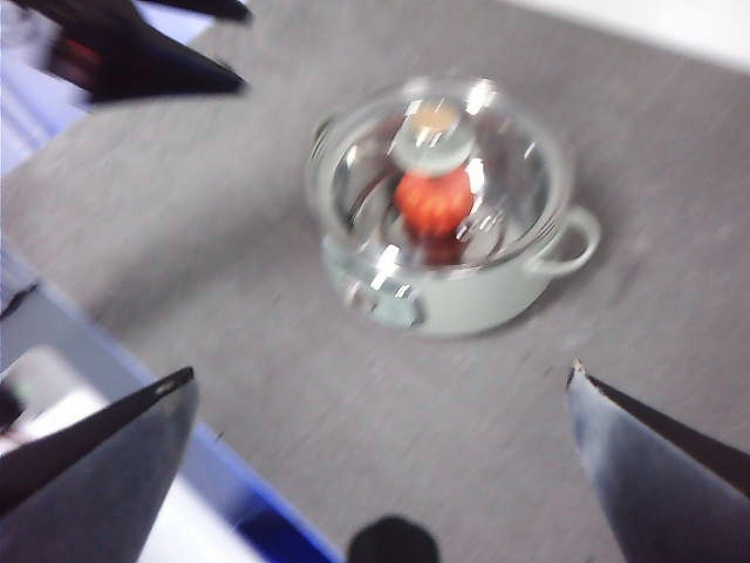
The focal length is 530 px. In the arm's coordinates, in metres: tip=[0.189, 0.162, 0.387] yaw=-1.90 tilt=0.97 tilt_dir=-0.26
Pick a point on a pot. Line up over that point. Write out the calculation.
Pot: pixel (469, 307)
Where the gripper would land: (422, 560)
Gap right in the picture ≈ 0.052 m
Gap up in the picture ≈ 0.189 m
Picture right, in the arm's axes = (cos(yaw), sin(yaw)) = (cos(-1.90), sin(-1.90)) = (-0.323, -0.946)
Picture up, in the arm's axes = (-sin(yaw), cos(yaw)) = (0.946, -0.323)
Move = gap right * picture right + gap up * picture up = 0.052 * (-0.323, -0.946) + 0.189 * (0.946, -0.323) = (0.162, -0.110) m
New position = tip + move = (0.189, 0.162) + (0.162, -0.110) = (0.351, 0.052) m
Distance to move = sqrt(0.162^2 + (-0.110)^2) = 0.196 m
Lined up to begin with (within 0.02 m)? 0.196 >= 0.02, so no
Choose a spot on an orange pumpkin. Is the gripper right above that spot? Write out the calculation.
Orange pumpkin: pixel (434, 203)
Where the gripper would land: (422, 560)
Gap right in the picture ≈ 0.026 m
Gap up in the picture ≈ 0.293 m
Picture right, in the arm's axes = (cos(yaw), sin(yaw)) = (cos(-1.90), sin(-1.90)) = (-0.323, -0.946)
Picture up, in the arm's axes = (-sin(yaw), cos(yaw)) = (0.946, -0.323)
Move = gap right * picture right + gap up * picture up = 0.026 * (-0.323, -0.946) + 0.293 * (0.946, -0.323) = (0.269, -0.119) m
New position = tip + move = (0.189, 0.162) + (0.269, -0.119) = (0.458, 0.043) m
Distance to move = sqrt(0.269^2 + (-0.119)^2) = 0.294 m
Lined up (within 0.02 m)? 0.294 >= 0.02, so no
